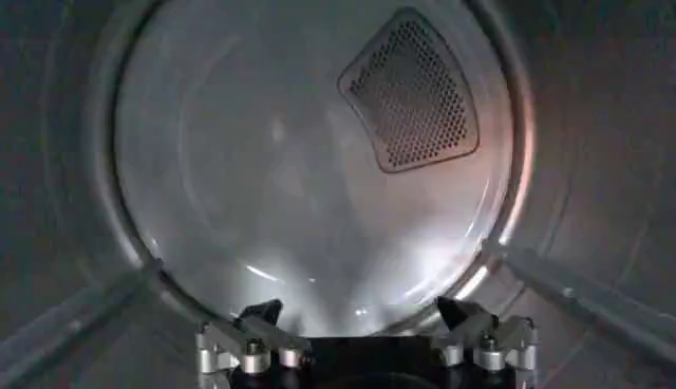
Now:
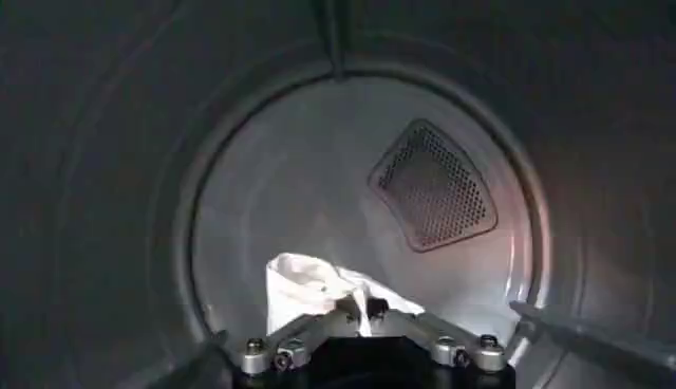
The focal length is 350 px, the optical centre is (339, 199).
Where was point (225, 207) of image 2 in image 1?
[155, 105]
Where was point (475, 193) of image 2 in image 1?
[460, 110]
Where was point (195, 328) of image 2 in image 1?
[129, 250]
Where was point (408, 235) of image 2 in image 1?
[377, 153]
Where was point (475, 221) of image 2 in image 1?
[454, 142]
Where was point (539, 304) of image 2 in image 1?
[505, 236]
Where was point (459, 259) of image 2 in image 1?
[431, 183]
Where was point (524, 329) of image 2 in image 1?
[484, 257]
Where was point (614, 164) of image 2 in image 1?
[637, 96]
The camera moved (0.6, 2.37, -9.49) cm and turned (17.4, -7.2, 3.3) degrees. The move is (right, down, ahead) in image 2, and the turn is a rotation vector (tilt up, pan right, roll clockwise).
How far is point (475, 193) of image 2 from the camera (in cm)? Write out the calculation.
In image 1: (460, 110)
Lens distortion: small
Corrected for the turn = (460, 110) rotated by (-17.4, 7.2, -3.3) degrees = (504, 208)
Disparity in x = 504 - 475 = 29 px
Pixels from centre = 504 - 339 = 165 px
Depth = (focal length · move right - pixels from centre · move ahead) / disparity = (350 · 0.6 - 165 · (-9.49)) / 29 = (210 - (-1565.85)) / 29 = 1775.85 / 29 = 61.2 cm
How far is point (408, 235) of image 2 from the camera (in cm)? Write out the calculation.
In image 1: (377, 153)
Lens distortion: small
Corrected for the turn = (377, 153) rotated by (-17.4, 7.2, -3.3) degrees = (423, 257)
Disparity in y = 257 - 235 = 22 px
Pixels from centre = 257 - 199 = 58 px
Depth = (focal length · move down - pixels from centre · move ahead) / disparity = (350 · 2.37 - 58 · (-9.49)) / 22 = (829.5 - (-550.42)) / 22 = 1379.92 / 22 = 62.7 cm
